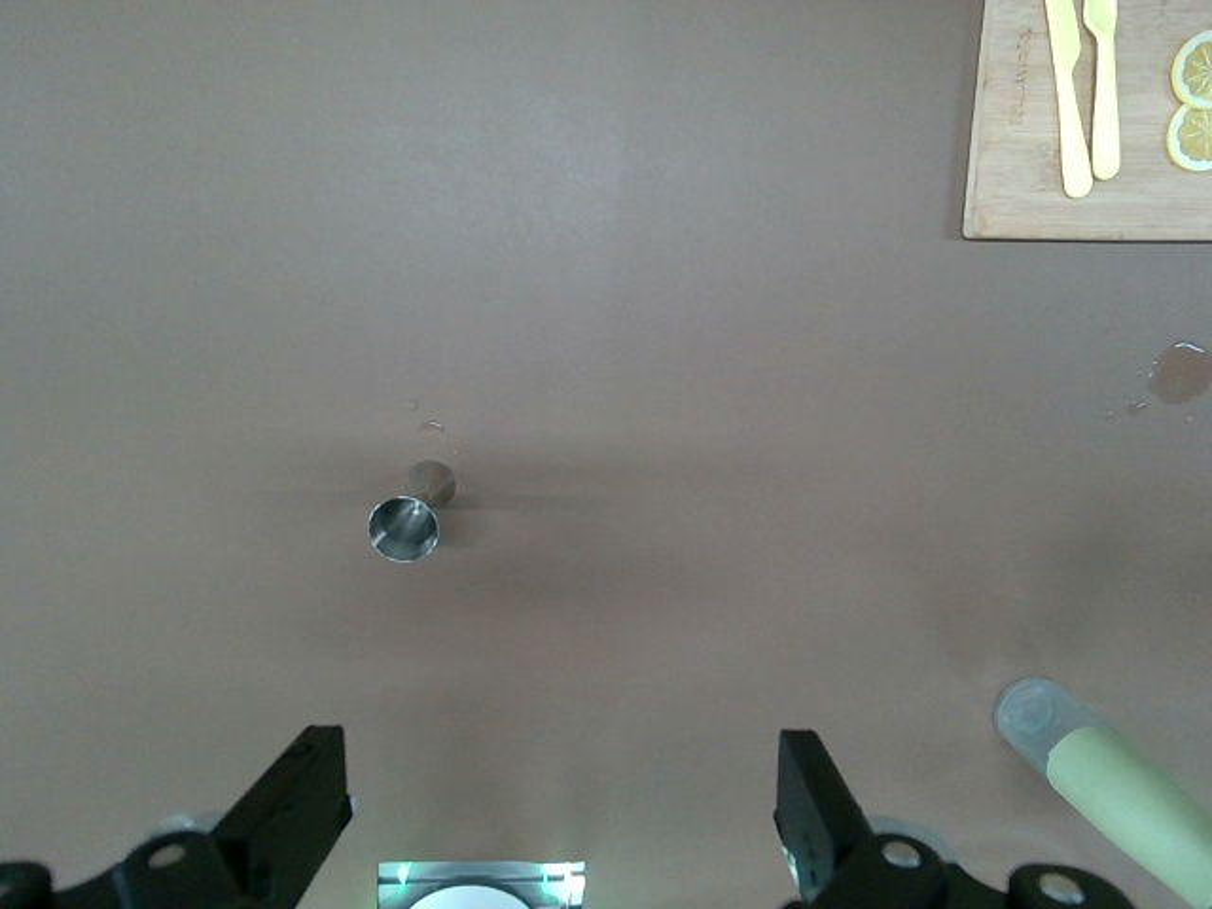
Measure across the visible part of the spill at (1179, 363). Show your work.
Actual size ~ 5.4 cm
Opposite edges: (1179, 341), (1179, 402)
Apparent size = 402 - 341 = 61 px
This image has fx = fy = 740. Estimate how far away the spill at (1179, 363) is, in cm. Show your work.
Distance from the camera = focal length * actual size / apparent size = 740 * 5.4 / 61 = 65.5 cm
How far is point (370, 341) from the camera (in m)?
0.579
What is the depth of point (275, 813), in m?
0.118
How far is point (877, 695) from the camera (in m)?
0.696
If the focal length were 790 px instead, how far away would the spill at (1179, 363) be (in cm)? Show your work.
Distance from the camera = focal length * actual size / apparent size = 790 * 5.4 / 61 = 69.9 cm
